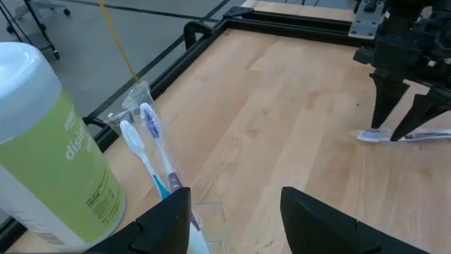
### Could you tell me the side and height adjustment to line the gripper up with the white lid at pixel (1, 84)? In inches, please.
6.1 left and 1.3 up

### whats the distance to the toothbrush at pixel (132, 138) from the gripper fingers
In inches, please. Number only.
5.5

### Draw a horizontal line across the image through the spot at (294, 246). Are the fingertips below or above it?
above

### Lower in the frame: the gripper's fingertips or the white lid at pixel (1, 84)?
the gripper's fingertips

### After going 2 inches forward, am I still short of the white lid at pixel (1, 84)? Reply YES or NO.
YES

